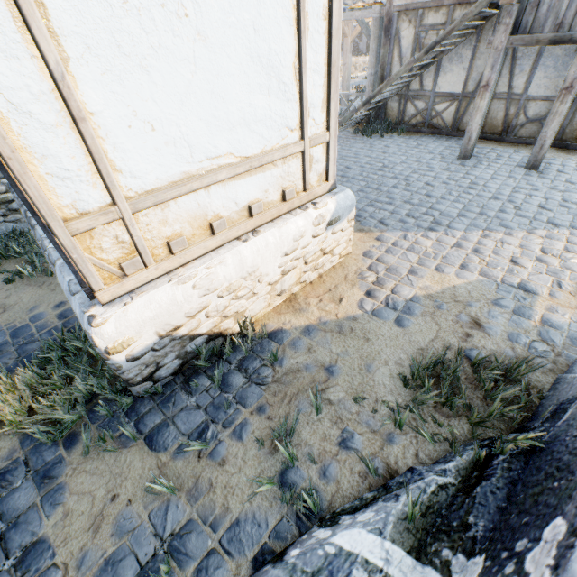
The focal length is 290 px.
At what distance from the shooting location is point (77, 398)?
108 inches

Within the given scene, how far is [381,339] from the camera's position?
3.16 meters

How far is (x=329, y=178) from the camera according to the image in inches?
144

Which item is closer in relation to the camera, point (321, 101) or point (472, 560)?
point (472, 560)

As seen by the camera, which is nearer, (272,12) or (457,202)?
(272,12)

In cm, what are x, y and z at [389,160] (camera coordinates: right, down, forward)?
(257, -329, 738)

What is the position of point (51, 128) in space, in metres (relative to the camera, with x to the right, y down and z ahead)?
(-1.43, -0.96, 1.74)

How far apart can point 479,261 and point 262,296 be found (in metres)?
3.09

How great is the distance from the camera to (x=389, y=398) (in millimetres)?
2658

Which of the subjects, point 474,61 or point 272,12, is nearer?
point 272,12

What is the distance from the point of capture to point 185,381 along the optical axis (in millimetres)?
2934

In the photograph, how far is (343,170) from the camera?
7031 millimetres

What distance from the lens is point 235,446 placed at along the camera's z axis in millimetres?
2432

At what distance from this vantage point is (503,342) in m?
3.03

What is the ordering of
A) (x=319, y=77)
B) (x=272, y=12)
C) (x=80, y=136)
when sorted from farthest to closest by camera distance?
(x=319, y=77) → (x=272, y=12) → (x=80, y=136)

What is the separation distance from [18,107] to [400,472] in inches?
135

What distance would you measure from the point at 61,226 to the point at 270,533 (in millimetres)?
2537

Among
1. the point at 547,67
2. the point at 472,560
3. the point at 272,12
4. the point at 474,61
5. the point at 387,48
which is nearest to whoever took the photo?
the point at 472,560

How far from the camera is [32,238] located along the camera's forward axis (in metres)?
5.32

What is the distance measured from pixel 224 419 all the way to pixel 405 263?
3122 millimetres

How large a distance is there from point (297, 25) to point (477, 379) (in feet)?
11.6

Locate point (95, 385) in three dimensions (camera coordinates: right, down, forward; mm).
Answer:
(-1883, 944, 2809)

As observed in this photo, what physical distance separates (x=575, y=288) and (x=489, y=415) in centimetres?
237
